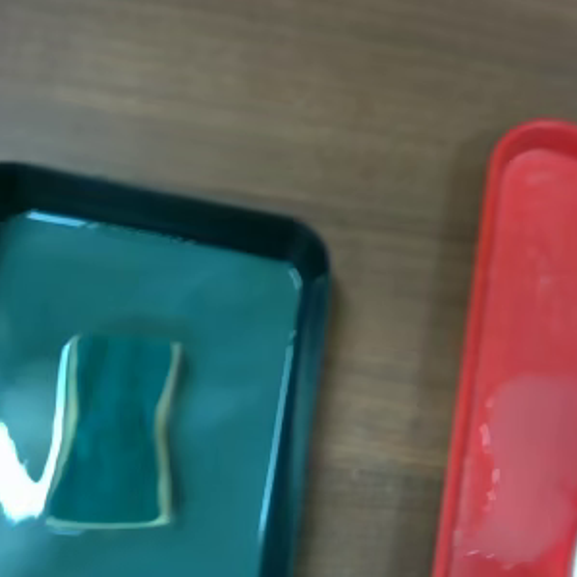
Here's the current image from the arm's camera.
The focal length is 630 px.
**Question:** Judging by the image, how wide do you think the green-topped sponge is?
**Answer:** 0.049 meters.

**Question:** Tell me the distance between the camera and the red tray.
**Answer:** 0.360 meters.

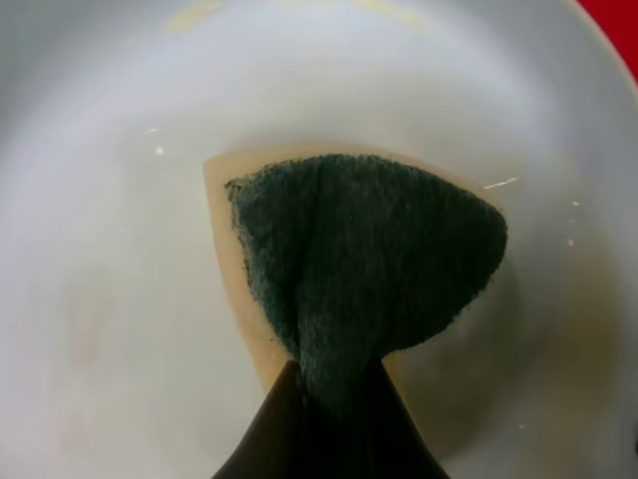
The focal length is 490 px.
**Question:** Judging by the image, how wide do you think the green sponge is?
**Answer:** 0.046 meters.

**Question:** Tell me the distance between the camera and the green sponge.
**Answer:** 0.103 meters.

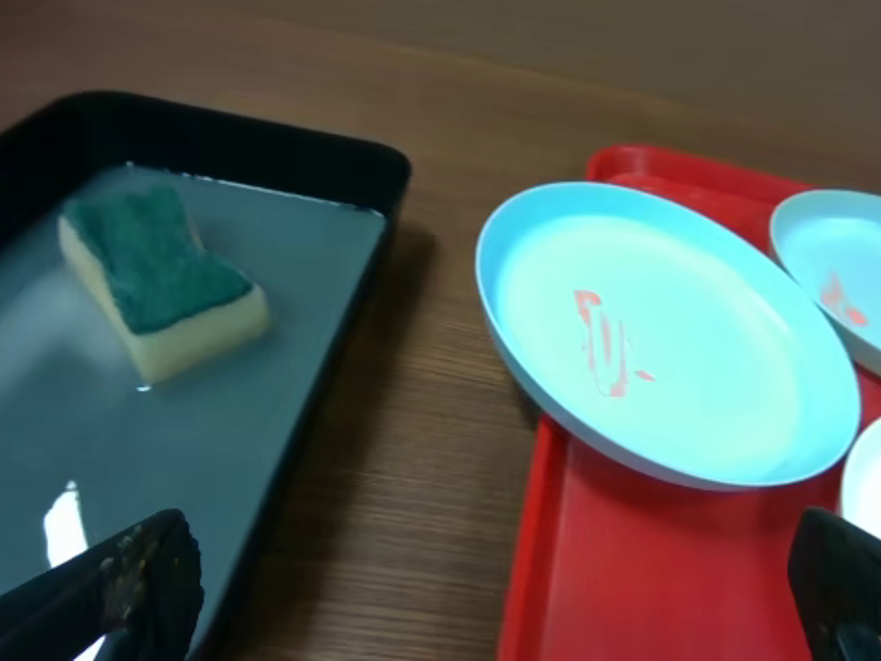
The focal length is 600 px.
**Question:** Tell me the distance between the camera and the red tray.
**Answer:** 0.215 meters.

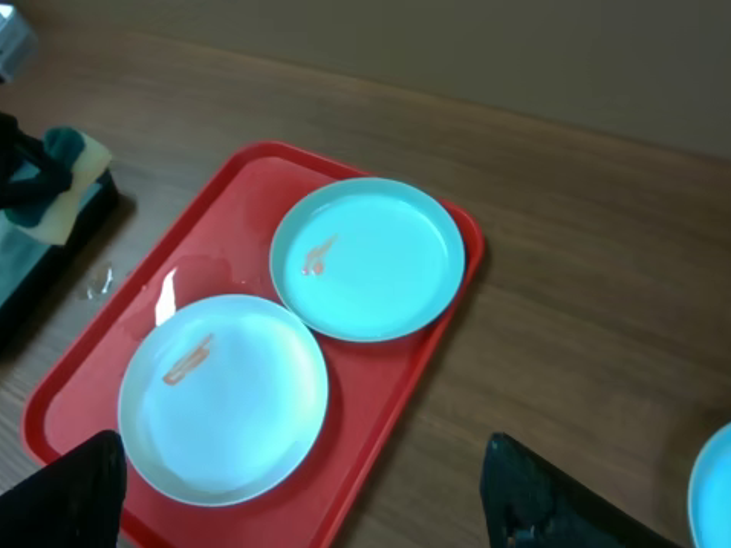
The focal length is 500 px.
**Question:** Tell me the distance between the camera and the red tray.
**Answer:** 0.529 meters.

